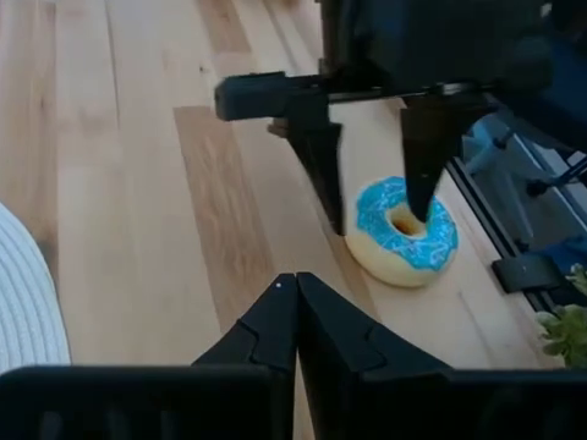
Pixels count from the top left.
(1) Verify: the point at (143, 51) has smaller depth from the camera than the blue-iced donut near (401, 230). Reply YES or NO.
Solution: NO
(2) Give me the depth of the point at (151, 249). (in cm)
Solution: ~24.7 centimeters
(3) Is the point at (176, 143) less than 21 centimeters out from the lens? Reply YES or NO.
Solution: NO
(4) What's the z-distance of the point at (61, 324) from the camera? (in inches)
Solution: ~8.1 inches
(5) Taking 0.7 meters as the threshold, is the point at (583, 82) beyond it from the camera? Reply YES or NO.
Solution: YES
